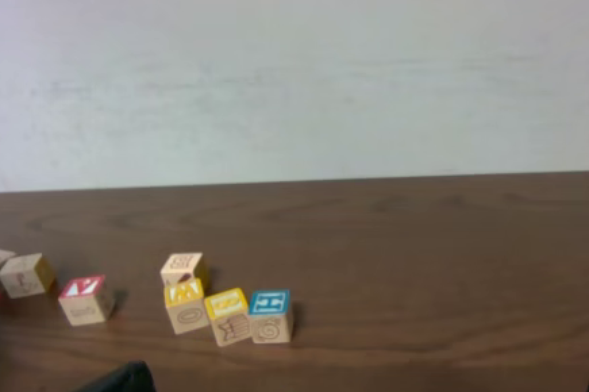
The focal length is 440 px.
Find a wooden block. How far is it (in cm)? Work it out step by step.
Position in the image: (85, 298)
Edge pixels: (83, 277), (90, 323)
Size in the image = sqrt((90 - 83)^2 + (323 - 277)^2) = 47 px
Physical size: about 4.0 cm
Distance = focal length * physical size / size in the image = 440 * 4.0 / 47 = 37.4 cm
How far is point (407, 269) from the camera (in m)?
0.42
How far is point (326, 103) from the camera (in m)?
0.56
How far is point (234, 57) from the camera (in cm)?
53.2
